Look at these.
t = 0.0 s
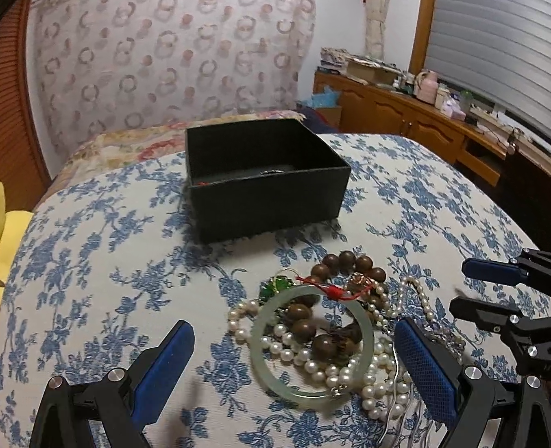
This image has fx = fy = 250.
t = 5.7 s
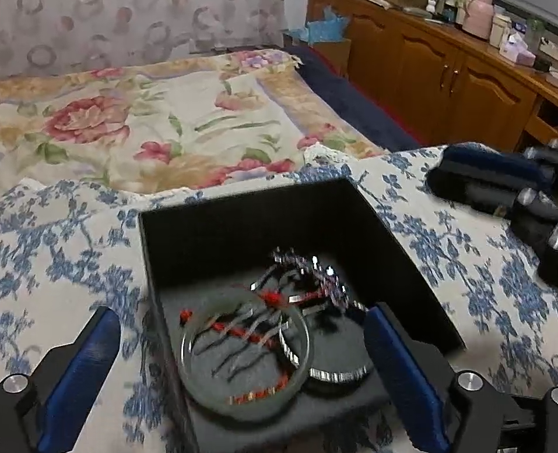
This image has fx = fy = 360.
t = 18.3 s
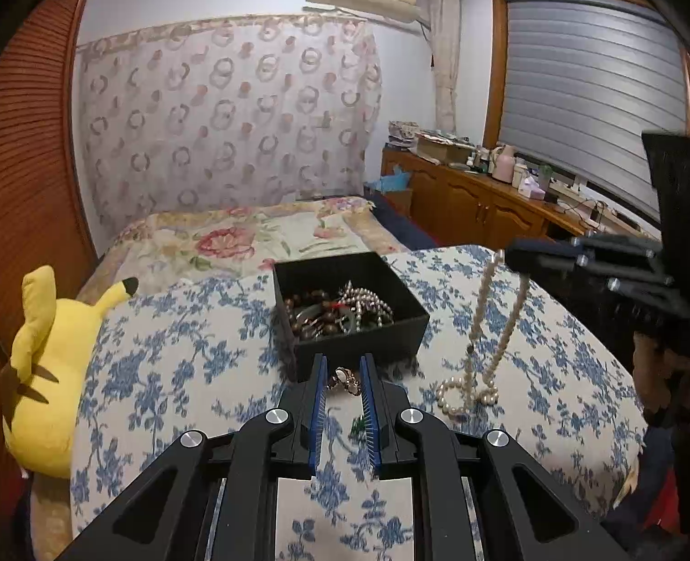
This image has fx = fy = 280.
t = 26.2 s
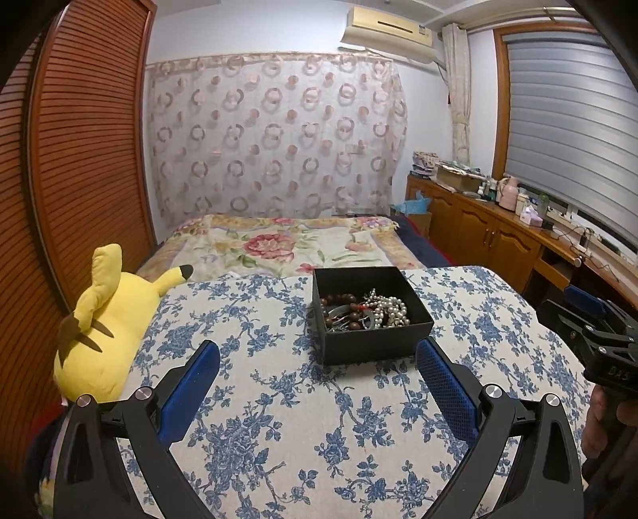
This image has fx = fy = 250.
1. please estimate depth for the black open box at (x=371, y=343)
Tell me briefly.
Around 25.5 centimetres.
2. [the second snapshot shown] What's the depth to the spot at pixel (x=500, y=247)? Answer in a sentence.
I'd estimate 27.7 centimetres.
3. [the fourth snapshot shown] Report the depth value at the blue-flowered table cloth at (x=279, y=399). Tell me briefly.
Approximately 22.9 centimetres.
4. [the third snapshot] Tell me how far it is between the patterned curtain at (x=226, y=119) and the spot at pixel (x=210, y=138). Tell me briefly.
Just about 17.3 centimetres.
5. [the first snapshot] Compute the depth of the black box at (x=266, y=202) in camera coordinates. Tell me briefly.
Estimated at 19.1 centimetres.
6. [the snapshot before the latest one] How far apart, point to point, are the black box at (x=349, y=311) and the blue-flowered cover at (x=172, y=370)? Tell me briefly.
Straight line: 20.0 centimetres.
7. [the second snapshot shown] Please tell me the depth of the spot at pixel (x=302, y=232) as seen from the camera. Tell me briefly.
23.0 centimetres, roughly.
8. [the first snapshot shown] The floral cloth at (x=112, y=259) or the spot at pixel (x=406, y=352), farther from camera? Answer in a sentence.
The floral cloth at (x=112, y=259) lies farther out.
